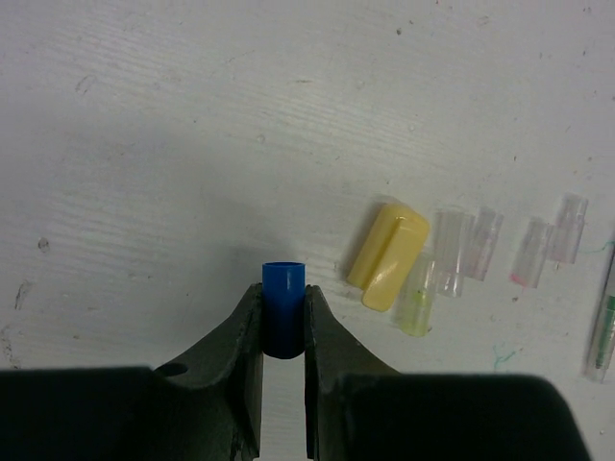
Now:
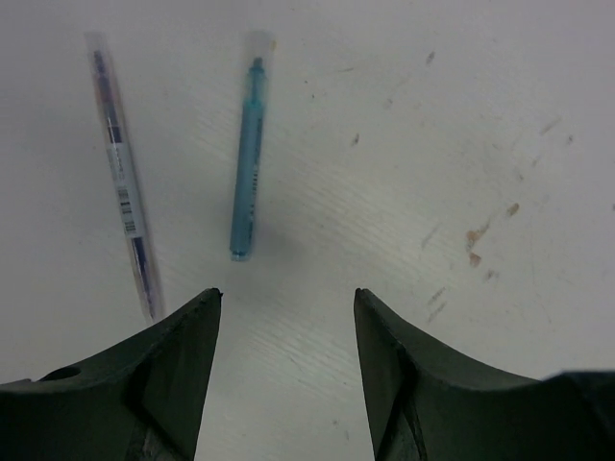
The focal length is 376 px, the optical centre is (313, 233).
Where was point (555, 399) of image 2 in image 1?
on the gripper
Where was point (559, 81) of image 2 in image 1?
out of view
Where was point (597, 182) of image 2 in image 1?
out of view
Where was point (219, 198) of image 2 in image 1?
out of view
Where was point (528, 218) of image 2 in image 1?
out of view
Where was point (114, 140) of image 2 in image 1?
out of view
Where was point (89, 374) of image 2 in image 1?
on the gripper
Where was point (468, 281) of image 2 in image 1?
out of view
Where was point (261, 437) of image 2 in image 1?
out of view
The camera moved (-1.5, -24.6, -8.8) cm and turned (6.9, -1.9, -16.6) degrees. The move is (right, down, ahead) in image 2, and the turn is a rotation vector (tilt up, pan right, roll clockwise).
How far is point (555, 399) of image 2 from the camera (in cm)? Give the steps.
Match in image 1: it moves with the camera, so can't triangulate
Estimated depth ~ 3.8 cm
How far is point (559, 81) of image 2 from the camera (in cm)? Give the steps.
Match in image 1: out of view, so can't triangulate
Estimated depth ~ 21.8 cm
